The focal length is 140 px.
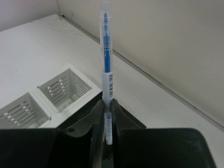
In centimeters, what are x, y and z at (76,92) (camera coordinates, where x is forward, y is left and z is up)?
(35.8, 8.8, -2.2)

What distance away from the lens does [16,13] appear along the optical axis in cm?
61.1

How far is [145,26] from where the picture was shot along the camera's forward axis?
414mm

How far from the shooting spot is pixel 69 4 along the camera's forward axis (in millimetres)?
638

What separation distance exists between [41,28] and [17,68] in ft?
0.803

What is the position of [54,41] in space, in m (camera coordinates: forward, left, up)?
(0.566, 0.229, 0.169)

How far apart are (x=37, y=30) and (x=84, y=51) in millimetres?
246

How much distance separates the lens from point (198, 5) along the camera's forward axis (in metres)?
0.292

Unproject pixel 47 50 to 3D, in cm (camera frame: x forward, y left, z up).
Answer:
(53.1, 24.2, 12.7)

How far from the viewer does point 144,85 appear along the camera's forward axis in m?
0.461

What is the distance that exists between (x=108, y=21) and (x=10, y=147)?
97 millimetres

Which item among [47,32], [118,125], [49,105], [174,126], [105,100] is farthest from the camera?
[47,32]

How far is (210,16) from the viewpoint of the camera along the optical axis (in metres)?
0.285

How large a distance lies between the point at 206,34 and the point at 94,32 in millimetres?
430

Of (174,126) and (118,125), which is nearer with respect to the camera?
(118,125)

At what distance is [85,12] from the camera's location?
0.583m

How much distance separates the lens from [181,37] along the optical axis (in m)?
0.352

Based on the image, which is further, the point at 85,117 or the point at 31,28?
the point at 31,28

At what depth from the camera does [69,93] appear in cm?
36.0

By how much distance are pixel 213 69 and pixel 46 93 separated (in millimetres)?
390

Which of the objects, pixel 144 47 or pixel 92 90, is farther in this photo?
pixel 144 47

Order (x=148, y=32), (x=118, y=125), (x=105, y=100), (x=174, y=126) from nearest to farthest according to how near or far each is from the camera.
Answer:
(x=118, y=125), (x=105, y=100), (x=174, y=126), (x=148, y=32)

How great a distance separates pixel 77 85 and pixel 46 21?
0.486 m
